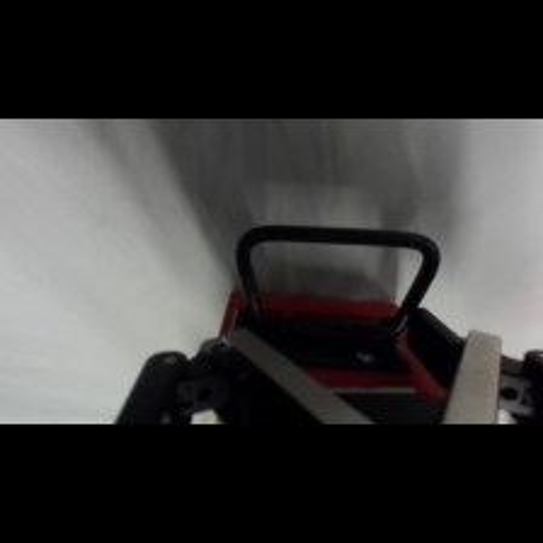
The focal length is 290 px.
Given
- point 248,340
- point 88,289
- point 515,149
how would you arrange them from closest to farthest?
1. point 248,340
2. point 515,149
3. point 88,289

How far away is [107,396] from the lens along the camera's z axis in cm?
26.4

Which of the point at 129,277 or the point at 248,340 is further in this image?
the point at 129,277

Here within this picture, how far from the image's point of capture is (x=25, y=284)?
0.675ft

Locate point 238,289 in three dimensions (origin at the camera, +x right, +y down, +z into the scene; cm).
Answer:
(-2.3, 1.0, 19.9)

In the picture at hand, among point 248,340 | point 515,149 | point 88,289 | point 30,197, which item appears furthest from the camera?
point 88,289

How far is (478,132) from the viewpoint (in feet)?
0.479

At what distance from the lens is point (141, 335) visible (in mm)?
225

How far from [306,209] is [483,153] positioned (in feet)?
0.309

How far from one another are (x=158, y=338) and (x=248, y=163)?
14.8 centimetres

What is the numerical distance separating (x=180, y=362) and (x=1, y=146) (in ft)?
0.540

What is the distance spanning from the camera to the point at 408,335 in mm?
144

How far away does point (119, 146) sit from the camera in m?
0.157

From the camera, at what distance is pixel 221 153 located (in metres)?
0.157

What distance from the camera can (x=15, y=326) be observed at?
0.741 feet

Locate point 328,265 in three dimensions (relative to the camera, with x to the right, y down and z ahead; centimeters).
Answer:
(3.6, -0.6, 18.7)

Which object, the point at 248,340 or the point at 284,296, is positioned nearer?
the point at 248,340

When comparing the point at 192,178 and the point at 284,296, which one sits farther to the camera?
the point at 284,296

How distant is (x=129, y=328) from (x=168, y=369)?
147 mm

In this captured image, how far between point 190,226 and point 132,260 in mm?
48

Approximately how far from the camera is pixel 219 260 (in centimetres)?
18.9

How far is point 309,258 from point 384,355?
72mm

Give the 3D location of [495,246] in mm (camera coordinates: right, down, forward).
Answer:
(134, -18, 176)
